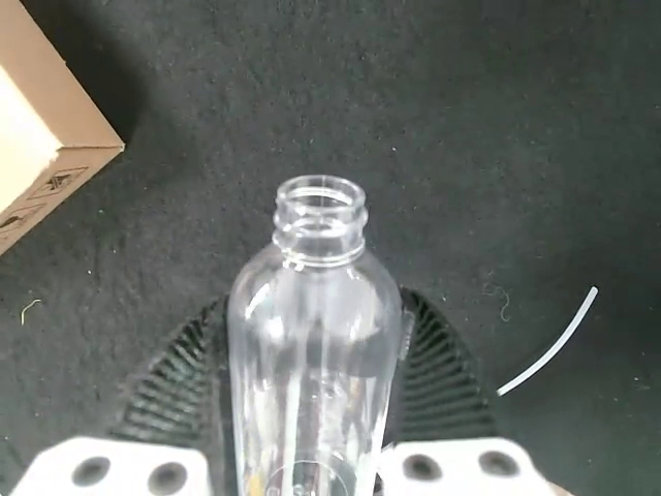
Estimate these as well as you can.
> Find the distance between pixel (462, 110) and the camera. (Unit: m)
Somewhere near 0.218 m.
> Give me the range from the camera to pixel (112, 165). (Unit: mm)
Maybe 250 mm.
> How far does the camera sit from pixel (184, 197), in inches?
Close to 9.8 in.
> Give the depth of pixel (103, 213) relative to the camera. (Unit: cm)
Pixel (103, 213) sits about 25.8 cm away.
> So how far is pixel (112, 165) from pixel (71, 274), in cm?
I'd say 7.1 cm.
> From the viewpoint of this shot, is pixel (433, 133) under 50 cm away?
yes
